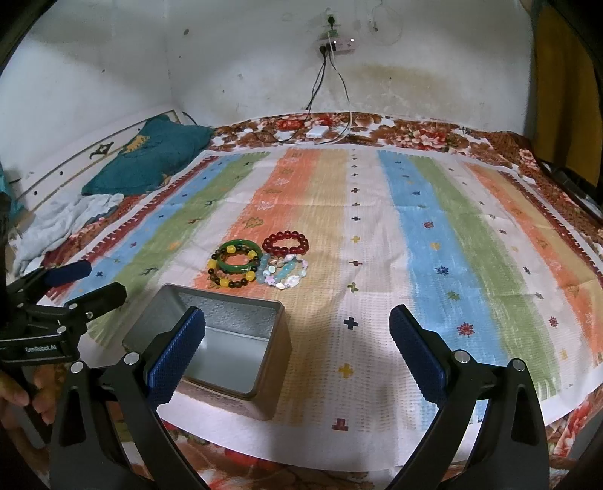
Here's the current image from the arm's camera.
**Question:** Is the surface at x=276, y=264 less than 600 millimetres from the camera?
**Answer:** Yep

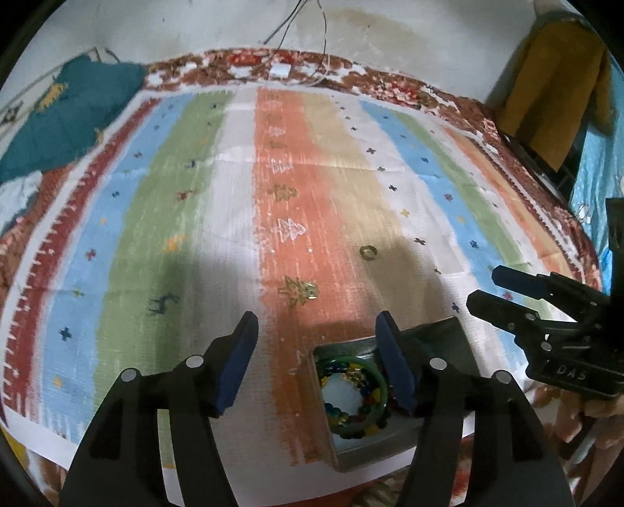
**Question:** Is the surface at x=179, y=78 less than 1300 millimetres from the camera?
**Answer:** Yep

